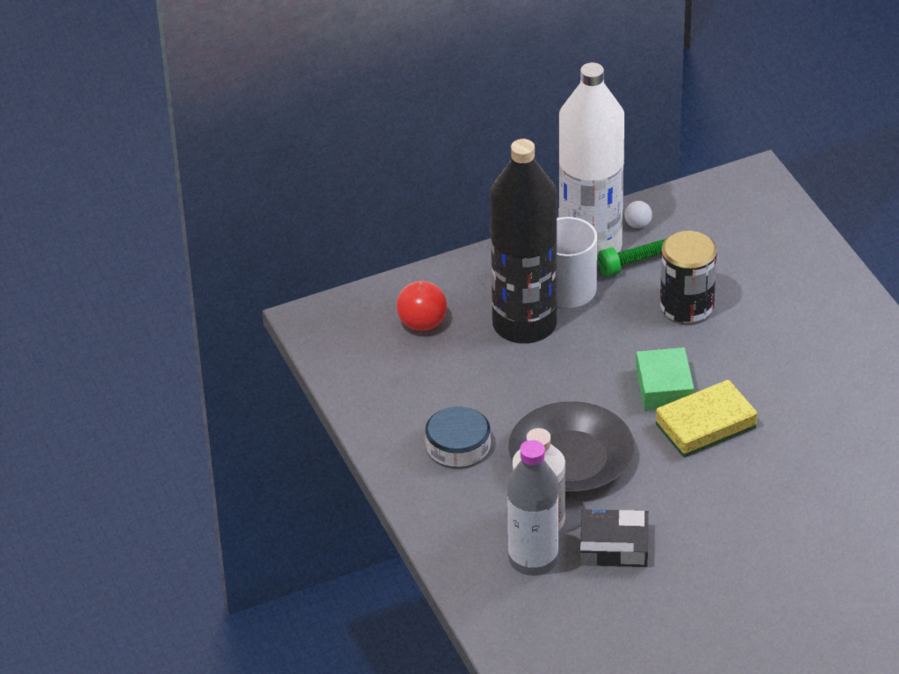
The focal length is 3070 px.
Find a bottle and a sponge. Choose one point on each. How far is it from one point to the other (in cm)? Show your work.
Bottle: pixel (593, 158), depth ≈ 412.7 cm
Sponge: pixel (706, 418), depth ≈ 399.7 cm
Gap in the image plane ≈ 37.4 cm
Depth gap = 412.7 − 399.7 = 13.0 cm
Distance = √(gap in the image plane² + depth gap²) = √(37.4² + 13.0²) = 39.6 cm
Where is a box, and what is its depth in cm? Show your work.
Pixel: (663, 376)
Edge pixels: (638, 382), (689, 371)
Size in pixels = √((689 − 638)² + (382 − 371)²) = 52 px
True size ≈ 7.0 cm
Distance = focal length × true size ÷ size in pixels = 3070 × 7.0 ÷ 52 = 413.3 cm
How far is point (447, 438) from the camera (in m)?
3.973
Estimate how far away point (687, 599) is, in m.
3.809
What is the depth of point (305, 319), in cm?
419.4
